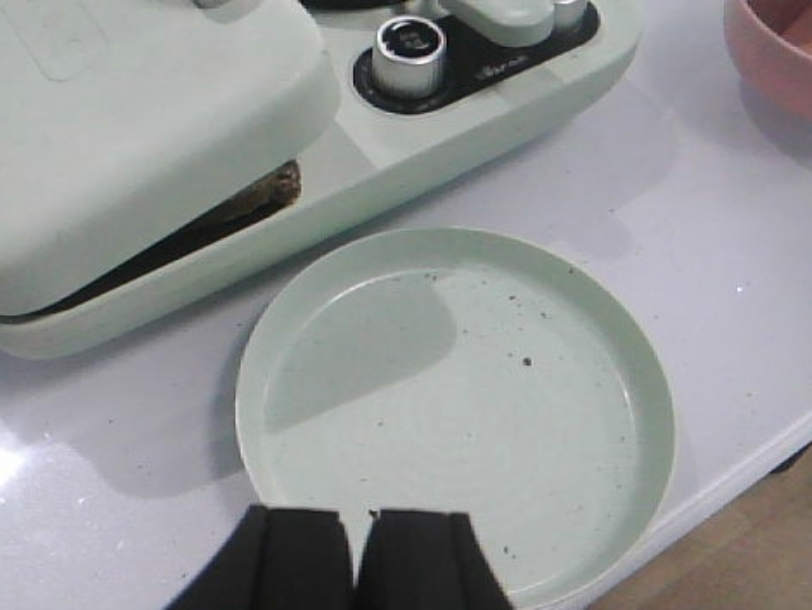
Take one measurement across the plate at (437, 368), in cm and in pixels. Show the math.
True size ≈ 18.4 cm
Opposite edges: (255, 331), (668, 477)
Apparent size = √((668 − 255)² + (477 − 331)²) = 438 px
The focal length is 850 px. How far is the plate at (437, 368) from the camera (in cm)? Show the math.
Depth = focal length × true size ÷ apparent size = 850 × 18.4 ÷ 438 = 35.7 cm
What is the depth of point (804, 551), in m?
1.12
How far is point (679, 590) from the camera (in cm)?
108.9
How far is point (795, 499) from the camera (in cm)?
115.4
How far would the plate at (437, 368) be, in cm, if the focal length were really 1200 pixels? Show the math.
Depth = focal length × true size ÷ apparent size = 1200 × 18.4 ÷ 438 = 50.4 cm
